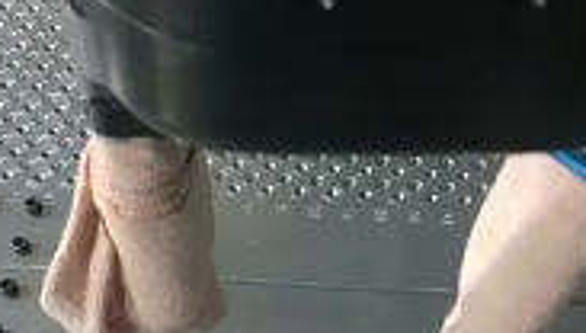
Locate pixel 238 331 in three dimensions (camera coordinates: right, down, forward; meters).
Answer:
(-0.029, 0.089, 0.520)

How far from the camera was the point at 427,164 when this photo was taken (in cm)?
60.6

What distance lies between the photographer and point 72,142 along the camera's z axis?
61.7 centimetres

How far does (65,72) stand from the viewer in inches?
26.08

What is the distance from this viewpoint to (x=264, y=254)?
557 millimetres

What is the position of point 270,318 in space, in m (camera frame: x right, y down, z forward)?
(-0.012, 0.083, 0.526)

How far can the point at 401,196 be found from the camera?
588 millimetres

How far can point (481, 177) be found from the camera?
60.0 cm

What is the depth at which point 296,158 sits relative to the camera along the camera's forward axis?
61.0 cm

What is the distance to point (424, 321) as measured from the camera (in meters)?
0.53

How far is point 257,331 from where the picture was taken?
52.0 centimetres
